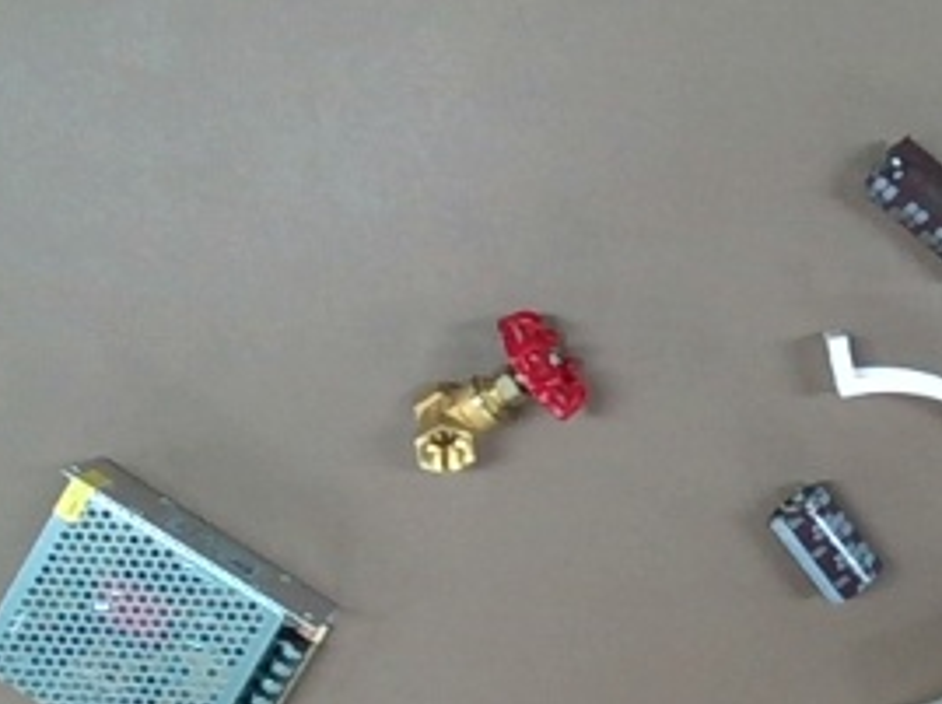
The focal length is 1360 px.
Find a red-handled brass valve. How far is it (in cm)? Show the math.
Location: (460, 411)
Edges: (419, 425), (564, 354)
Span in pixels = sqrt((564 - 419)^2 + (425 - 354)^2) = 161 px
Real span: about 6.9 cm
Distance from the camera = focal length * real span / span in pixels = 1360 * 6.9 / 161 = 58.3 cm
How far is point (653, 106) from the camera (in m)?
0.585
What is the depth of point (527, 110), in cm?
58.7
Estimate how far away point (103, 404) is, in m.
0.615
